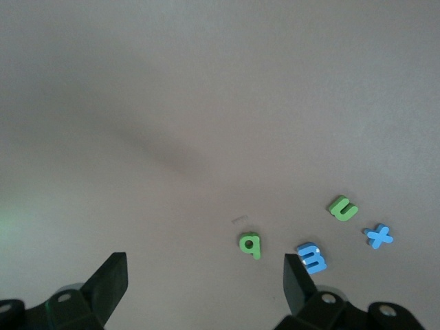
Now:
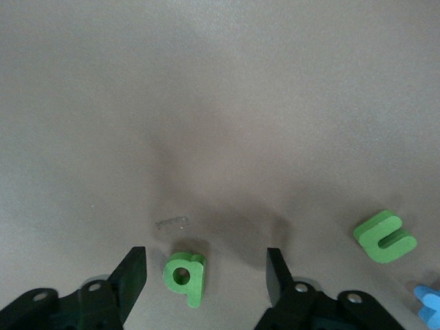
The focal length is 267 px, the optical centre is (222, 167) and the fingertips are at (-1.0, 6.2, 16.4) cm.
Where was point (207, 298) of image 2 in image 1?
[263, 254]
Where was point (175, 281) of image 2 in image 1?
[246, 247]
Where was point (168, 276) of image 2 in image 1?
[242, 245]
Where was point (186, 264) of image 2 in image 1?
[250, 238]
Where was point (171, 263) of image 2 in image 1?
[243, 239]
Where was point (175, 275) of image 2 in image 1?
[246, 244]
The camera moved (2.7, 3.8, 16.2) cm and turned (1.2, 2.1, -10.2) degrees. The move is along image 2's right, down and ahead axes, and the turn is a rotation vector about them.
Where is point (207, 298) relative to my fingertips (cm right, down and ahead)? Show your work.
Same point in image 1: (263, 254)
Lens distortion: small
Without the rotation = (263, 254) rotated by (-1.2, -2.1, 10.2) degrees = (237, 265)
Parallax in y = 265 - 298 = -33 px
Pixels from centre = 265 - 167 = 98 px
Depth = (focal length * move down - pixels from centre * move ahead) / parallax = (267 * 3.8 - 98 * 16.2) / (-33) = (1014.6 - 1587.6) / (-33) = -573 / (-33) = 17.4 cm
Right of the camera = (x - centre x) * depth / focal length = (207 - 222) * 17.4 / 267 = -1.0 cm
Down from the camera = (y - centre y) * depth / focal length = (298 - 167) * 17.4 / 267 = 8.5 cm
Offset = (right, down, depth) - fingertips = (-1.0, 8.5, 17.4) - (-1.0, 6.2, 16.4) = (0.0, 2.3, 1.0) cm
Is that point where the fingertips would close? no
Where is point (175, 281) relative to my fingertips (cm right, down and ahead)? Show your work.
Same point in image 1: (246, 247)
Lens distortion: small
Without the rotation = (246, 247) rotated by (-1.2, -2.1, 10.2) degrees = (221, 255)
Parallax in x = 221 - 175 = 46 px
Pixels from centre = 221 - 222 = -1 px
Depth = (focal length * move right - pixels from centre * move ahead) / parallax = (267 * 2.7 - (-1) * 16.2) / 46 = (720.9 - (-16.2)) / 46 = 737.1 / 46 = 16.0 cm
Right of the camera = (x - centre x) * depth / focal length = (175 - 222) * 16.0 / 267 = -2.8 cm
Down from the camera = (y - centre y) * depth / focal length = (281 - 167) * 16.0 / 267 = 6.8 cm
Offset = (right, down, depth) - fingertips = (-2.8, 6.8, 16.0) - (-1.0, 6.2, 16.4) = (-1.8, 0.6, -0.4) cm
Is that point where the fingertips would close? yes
